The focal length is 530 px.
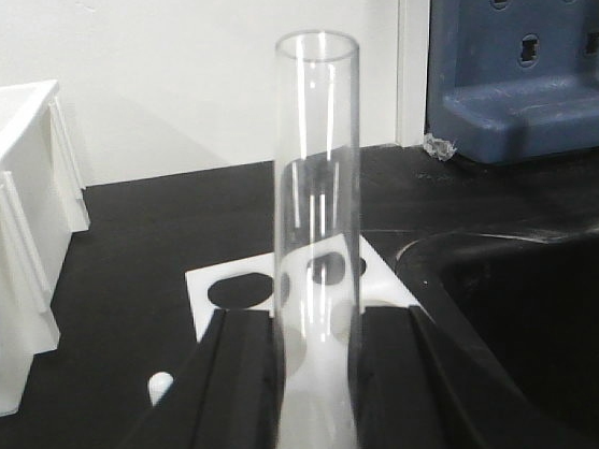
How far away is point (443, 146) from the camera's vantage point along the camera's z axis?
0.488 metres

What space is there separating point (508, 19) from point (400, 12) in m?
0.098

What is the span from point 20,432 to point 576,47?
1.765 feet

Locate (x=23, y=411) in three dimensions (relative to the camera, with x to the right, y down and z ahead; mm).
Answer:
(-135, 92, 270)

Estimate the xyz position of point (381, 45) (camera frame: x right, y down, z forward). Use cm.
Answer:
(7.7, -16.9, 49.5)

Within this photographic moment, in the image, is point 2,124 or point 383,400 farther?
point 2,124

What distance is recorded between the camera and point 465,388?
0.264 ft

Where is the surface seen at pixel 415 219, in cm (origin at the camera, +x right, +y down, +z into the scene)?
(8.9, -0.4, 40.4)

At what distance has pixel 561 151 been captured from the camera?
45.6 cm

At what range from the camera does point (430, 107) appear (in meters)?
0.509

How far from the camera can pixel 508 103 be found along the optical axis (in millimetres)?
472

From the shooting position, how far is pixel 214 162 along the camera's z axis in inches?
20.33

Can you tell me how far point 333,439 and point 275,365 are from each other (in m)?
0.026

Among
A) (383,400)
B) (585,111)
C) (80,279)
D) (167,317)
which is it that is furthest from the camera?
(585,111)

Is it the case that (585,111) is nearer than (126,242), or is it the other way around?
(126,242)

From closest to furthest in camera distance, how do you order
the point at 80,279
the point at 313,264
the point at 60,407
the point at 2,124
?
the point at 313,264 < the point at 60,407 < the point at 80,279 < the point at 2,124

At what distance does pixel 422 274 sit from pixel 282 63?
10.20 inches

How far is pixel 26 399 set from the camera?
0.277 metres

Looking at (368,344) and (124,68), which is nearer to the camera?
(368,344)

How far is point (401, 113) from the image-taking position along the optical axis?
1.712ft

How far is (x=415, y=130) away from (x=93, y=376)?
37.1 centimetres

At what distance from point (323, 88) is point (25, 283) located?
229 millimetres

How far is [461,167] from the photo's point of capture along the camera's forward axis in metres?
0.476
